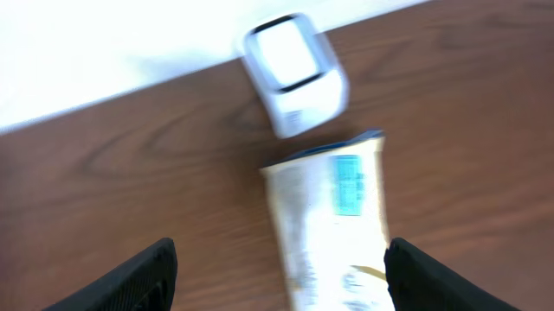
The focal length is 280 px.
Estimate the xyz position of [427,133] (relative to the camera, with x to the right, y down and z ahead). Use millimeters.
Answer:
(184, -28, 349)

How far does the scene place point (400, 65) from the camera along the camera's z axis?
15.62 inches

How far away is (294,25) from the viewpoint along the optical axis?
1.047ft

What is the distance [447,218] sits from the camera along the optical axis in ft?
1.00

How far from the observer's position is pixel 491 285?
0.901ft

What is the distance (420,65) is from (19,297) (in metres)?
0.56

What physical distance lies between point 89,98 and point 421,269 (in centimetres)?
45.0

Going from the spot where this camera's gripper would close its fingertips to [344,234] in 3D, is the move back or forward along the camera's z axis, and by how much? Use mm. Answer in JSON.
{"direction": "forward", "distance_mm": 168}

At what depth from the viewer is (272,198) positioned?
0.32m

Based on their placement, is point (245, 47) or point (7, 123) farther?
point (7, 123)

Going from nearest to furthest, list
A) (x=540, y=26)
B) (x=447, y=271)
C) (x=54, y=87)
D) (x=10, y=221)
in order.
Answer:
(x=447, y=271), (x=10, y=221), (x=54, y=87), (x=540, y=26)

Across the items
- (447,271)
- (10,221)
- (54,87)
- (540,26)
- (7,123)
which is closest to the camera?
(447,271)

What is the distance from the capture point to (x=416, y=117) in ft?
1.18

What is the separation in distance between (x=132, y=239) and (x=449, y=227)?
1.141 ft

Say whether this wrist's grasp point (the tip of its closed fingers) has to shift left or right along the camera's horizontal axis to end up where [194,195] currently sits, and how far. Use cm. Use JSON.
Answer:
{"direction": "left", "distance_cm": 9.9}

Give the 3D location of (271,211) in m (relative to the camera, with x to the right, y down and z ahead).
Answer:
(-0.009, 0.062, 0.318)

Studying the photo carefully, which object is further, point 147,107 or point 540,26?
point 540,26

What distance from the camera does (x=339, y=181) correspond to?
0.27 meters

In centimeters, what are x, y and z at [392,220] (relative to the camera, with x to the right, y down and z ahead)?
(12.4, 7.1, 30.6)

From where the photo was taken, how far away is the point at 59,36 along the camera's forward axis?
1.001 feet

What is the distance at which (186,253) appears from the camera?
0.30 m

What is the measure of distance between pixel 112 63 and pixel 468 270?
47.2 cm

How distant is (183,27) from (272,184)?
22.3 centimetres

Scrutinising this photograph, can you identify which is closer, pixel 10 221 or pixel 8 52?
pixel 8 52

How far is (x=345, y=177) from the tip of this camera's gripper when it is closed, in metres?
0.19

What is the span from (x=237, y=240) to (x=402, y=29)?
0.39m

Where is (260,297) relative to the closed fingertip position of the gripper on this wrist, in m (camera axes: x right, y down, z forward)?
(-0.018, 0.109, 0.187)
